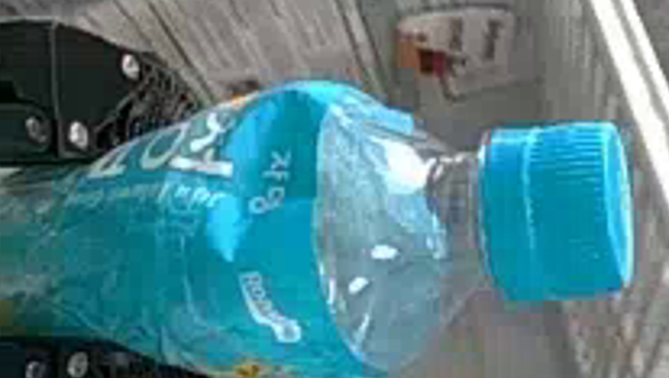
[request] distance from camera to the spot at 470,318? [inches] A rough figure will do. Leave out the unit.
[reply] 22
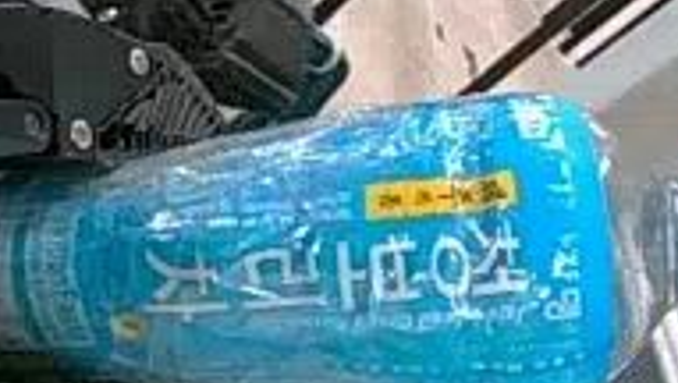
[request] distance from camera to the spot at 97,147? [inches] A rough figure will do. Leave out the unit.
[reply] 6
